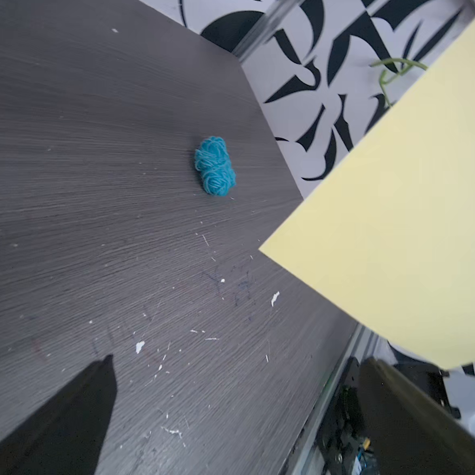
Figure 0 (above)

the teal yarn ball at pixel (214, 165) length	90 millimetres
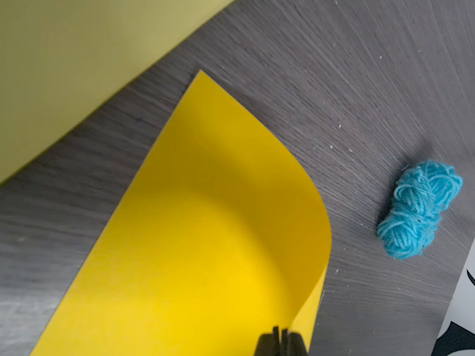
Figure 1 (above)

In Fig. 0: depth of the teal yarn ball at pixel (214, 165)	407 millimetres
